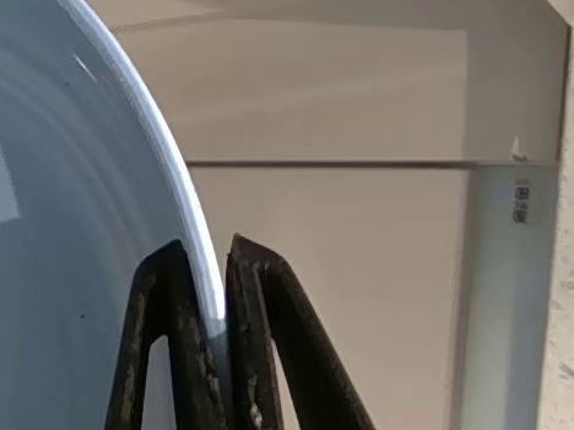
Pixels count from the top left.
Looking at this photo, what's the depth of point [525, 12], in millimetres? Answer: Approx. 309 mm
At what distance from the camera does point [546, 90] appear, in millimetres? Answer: Approx. 308 mm
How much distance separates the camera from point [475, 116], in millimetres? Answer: Approx. 321 mm
